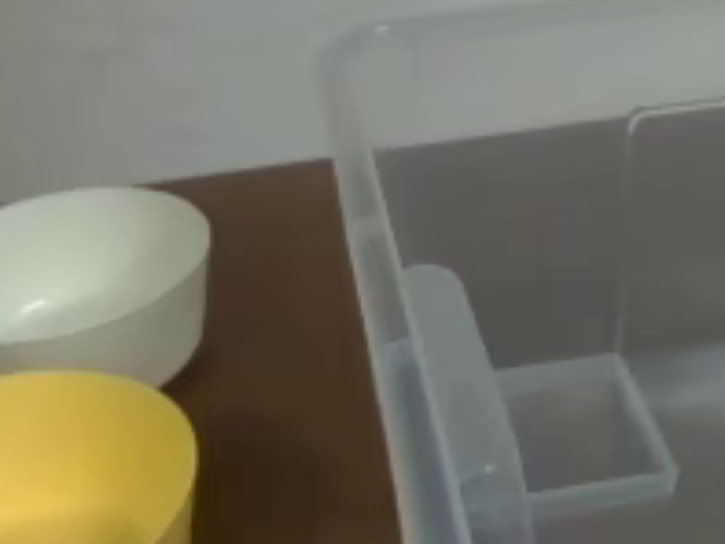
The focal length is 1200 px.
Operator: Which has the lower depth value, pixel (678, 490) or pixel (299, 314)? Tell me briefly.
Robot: Pretty sure it's pixel (678, 490).
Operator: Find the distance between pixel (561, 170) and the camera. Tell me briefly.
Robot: Close to 39.3 cm.
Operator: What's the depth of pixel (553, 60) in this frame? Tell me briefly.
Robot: About 37.4 cm.
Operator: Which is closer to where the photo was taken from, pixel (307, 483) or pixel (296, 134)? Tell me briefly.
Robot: The closer one is pixel (307, 483).
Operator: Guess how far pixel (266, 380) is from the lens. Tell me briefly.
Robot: It's about 45.5 cm away.
